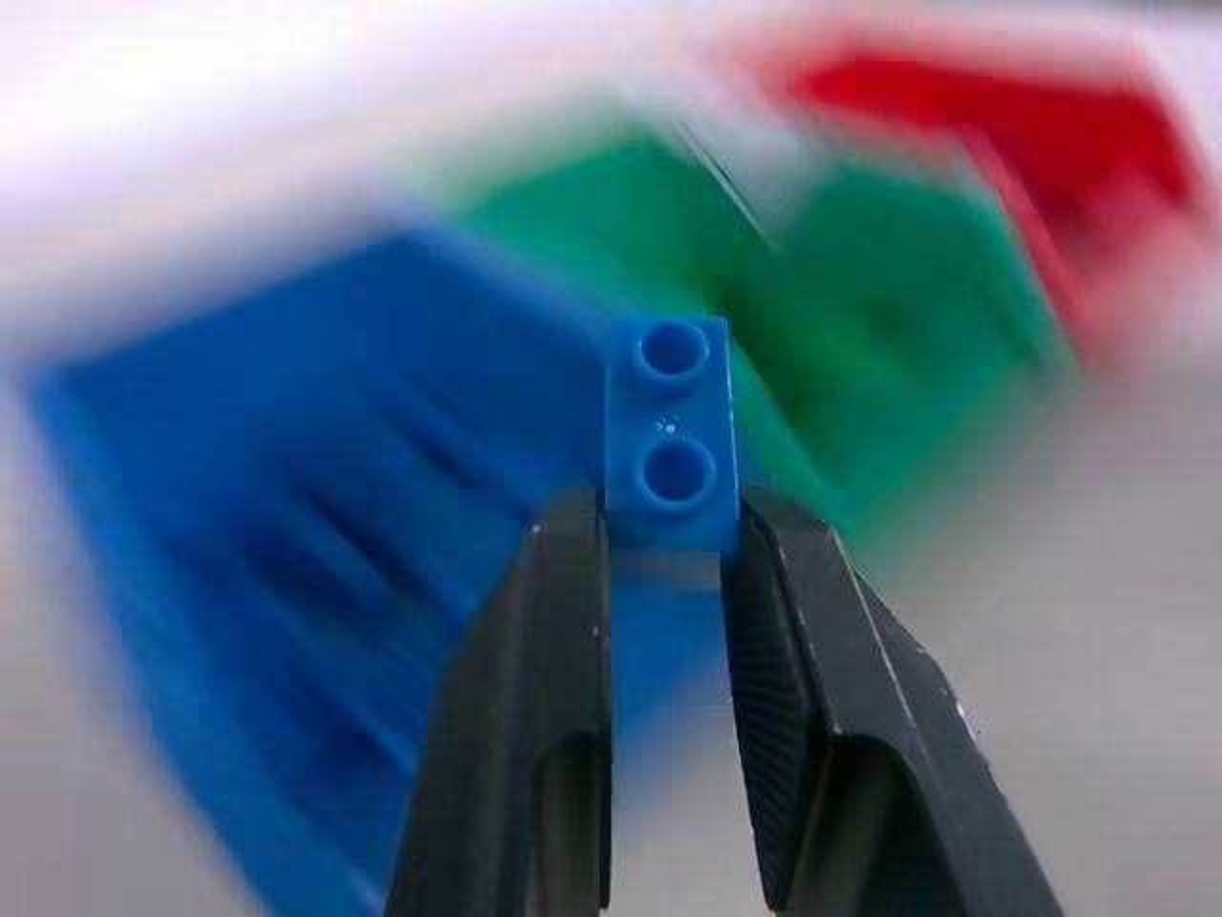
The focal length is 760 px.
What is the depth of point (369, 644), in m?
0.20
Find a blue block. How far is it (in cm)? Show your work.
Position in the image: (673, 463)
Opposite edges: (606, 435), (734, 435)
Size in the image = 734 - 606 = 128 px
True size: about 1.5 cm
Depth = focal length * true size / size in the image = 760 * 1.5 / 128 = 8.9 cm
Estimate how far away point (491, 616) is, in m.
0.07
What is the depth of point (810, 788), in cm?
6.1
